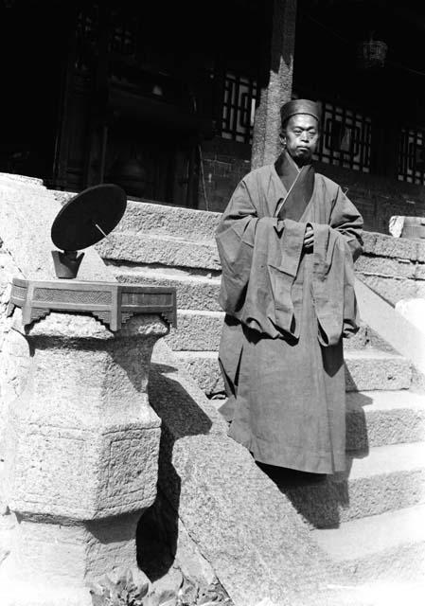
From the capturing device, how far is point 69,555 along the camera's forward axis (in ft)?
8.12

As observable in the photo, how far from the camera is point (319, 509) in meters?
3.37

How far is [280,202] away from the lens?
347cm

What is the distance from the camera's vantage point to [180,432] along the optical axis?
112 inches

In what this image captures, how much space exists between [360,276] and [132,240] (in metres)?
2.78

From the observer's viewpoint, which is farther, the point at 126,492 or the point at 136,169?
the point at 136,169

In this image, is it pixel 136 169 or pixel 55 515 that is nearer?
pixel 55 515

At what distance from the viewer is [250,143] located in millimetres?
9812

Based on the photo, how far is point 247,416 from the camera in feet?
10.7

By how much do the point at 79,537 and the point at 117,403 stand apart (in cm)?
52

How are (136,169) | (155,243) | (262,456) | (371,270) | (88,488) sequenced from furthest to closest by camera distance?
(136,169) > (371,270) > (155,243) > (262,456) > (88,488)

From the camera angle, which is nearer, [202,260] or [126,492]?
[126,492]

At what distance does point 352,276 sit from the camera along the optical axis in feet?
11.1

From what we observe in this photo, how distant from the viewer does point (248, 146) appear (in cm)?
972

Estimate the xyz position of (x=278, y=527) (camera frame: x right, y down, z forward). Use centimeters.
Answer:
(27, 91, 265)

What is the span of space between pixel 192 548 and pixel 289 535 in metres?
0.39

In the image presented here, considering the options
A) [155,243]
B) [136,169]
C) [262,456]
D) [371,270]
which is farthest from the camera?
[136,169]

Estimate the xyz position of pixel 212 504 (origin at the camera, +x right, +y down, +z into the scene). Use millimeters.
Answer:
(0, 798, 2607)

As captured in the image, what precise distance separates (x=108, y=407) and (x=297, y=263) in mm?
1273

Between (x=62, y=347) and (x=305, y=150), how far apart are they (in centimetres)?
173

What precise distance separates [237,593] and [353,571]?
32.3 inches

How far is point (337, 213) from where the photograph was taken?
3592 millimetres

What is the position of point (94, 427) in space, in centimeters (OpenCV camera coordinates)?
(-43, 46, 241)
